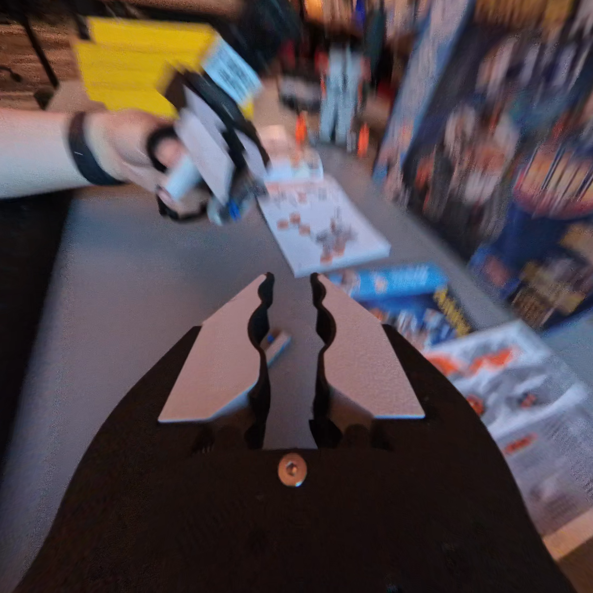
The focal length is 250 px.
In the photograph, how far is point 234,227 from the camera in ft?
0.979

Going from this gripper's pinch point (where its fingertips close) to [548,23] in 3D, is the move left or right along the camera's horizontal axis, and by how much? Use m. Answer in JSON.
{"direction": "right", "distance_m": 0.188}

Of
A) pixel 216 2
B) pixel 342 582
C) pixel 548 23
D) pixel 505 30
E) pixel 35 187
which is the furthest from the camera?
pixel 216 2

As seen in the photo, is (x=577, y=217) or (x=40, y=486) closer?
(x=40, y=486)

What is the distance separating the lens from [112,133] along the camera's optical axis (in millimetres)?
212

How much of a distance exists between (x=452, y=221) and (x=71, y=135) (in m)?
0.395

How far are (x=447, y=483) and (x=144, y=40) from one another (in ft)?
2.714

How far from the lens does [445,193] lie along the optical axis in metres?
0.290

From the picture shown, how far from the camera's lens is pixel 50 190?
0.260 meters

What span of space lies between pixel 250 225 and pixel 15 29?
6331mm

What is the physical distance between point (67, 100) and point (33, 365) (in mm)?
582

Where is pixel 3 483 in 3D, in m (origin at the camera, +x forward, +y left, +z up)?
(0.145, 0.171, -0.109)

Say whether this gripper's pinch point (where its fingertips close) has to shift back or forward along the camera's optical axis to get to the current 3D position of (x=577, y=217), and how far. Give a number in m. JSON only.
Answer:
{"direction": "forward", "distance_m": 0.036}

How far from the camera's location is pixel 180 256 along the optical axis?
26.3 cm

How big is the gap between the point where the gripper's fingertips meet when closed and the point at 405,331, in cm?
13.1

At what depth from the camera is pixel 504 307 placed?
25.5cm

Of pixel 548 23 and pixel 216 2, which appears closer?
pixel 548 23

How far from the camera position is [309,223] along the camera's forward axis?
314mm

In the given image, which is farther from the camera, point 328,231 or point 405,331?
point 328,231

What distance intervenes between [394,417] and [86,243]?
0.329 m

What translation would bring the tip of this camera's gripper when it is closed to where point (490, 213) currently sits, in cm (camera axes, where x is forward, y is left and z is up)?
(9.4, -19.5, 6.9)

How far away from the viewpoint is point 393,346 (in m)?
0.085

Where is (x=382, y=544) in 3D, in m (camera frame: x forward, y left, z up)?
(0.041, -0.014, -0.041)

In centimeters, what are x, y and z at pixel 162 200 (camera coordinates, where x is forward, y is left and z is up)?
(23.3, 12.5, 9.0)

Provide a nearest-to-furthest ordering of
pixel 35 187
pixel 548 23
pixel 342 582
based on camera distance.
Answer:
pixel 342 582, pixel 548 23, pixel 35 187

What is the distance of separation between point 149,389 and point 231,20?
0.262 meters

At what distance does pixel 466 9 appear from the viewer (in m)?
0.232
